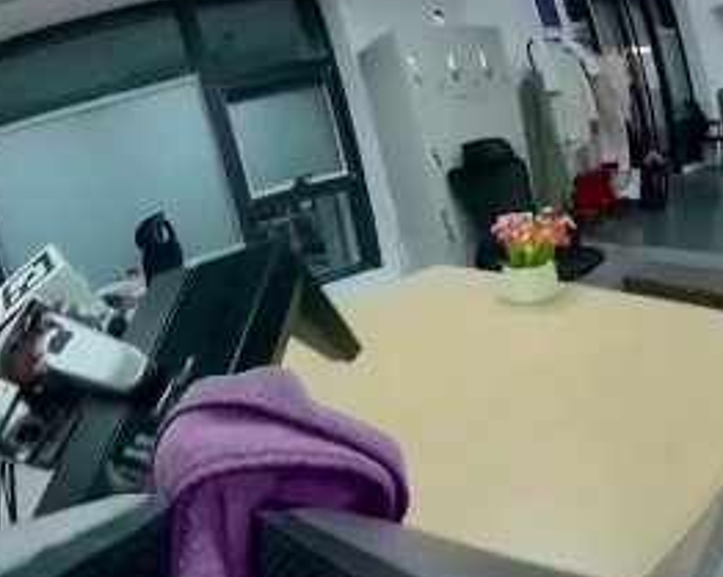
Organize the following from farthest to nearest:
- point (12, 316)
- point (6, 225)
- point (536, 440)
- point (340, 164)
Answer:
point (340, 164)
point (6, 225)
point (536, 440)
point (12, 316)

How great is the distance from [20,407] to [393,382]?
0.58 metres

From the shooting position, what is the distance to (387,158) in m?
2.63

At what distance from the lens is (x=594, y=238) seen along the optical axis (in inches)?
120.04

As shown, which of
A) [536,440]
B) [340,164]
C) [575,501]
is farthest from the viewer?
[340,164]

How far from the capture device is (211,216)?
2521mm

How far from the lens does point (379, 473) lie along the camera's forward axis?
106 mm

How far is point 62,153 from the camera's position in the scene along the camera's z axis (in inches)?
79.27

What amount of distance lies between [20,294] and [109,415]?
0.474 feet

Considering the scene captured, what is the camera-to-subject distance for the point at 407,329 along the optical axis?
3.007 ft

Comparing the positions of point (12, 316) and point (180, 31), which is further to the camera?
point (180, 31)

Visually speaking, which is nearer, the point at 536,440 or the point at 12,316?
the point at 12,316

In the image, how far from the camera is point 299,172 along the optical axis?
9.210ft

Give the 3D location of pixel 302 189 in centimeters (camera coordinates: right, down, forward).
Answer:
(-37.8, -67.1, 280.4)

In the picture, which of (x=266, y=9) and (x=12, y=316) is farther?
(x=266, y=9)

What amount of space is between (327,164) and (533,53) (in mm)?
1777

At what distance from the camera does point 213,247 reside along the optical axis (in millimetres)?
2550

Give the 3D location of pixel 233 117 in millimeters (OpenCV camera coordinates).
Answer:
(-773, -1122, 2532)

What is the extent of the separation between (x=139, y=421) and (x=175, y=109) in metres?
2.67

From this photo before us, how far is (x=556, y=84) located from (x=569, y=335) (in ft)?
9.77

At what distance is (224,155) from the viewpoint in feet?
8.18

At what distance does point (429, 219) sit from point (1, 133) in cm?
260.8

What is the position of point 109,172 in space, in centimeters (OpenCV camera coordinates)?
(-147.3, -73.5, 217.0)
